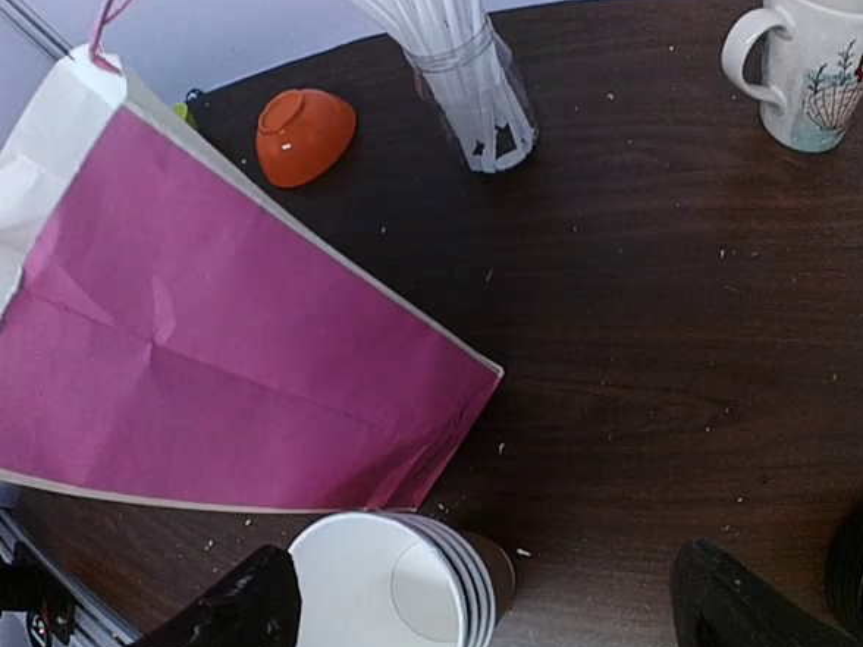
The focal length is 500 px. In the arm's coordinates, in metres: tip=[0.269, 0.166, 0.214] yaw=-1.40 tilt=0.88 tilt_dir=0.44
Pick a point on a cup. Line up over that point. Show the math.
Cup: at (827, 13)
Where the gripper would land: (591, 536)
Error right in the picture ~ 0.189 m
Error up in the picture ~ 0.243 m
Picture right, in the arm's axes = (cos(yaw), sin(yaw)) = (cos(-1.40), sin(-1.40)) = (0.170, -0.985)
Picture up, in the arm's axes = (-sin(yaw), cos(yaw)) = (0.985, 0.170)
Move = error right * picture right + error up * picture up = 0.189 * (0.170, -0.985) + 0.243 * (0.985, 0.170) = (0.271, -0.145) m
Target = tip + move = (0.269, 0.166) + (0.271, -0.145) = (0.540, 0.021) m
Length of the move = sqrt(0.271**2 + (-0.145)**2) = 0.307 m
Lined up to begin with (within 0.02 m)? 0.307 >= 0.02, so no
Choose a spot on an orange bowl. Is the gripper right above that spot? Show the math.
Orange bowl: at (304, 123)
Where the gripper would land: (591, 536)
Error right in the picture ~ -0.222 m
Error up in the picture ~ 0.359 m
Picture right, in the arm's axes = (cos(yaw), sin(yaw)) = (cos(-1.40), sin(-1.40)) = (0.170, -0.985)
Picture up, in the arm's axes = (-sin(yaw), cos(yaw)) = (0.985, 0.170)
Move = error right * picture right + error up * picture up = -0.222 * (0.170, -0.985) + 0.359 * (0.985, 0.170) = (0.316, 0.280) m
Target = tip + move = (0.269, 0.166) + (0.316, 0.280) = (0.585, 0.446) m
Length of the move = sqrt(0.316**2 + 0.280**2) = 0.422 m
Lined up (within 0.02 m)? 0.422 >= 0.02, so no
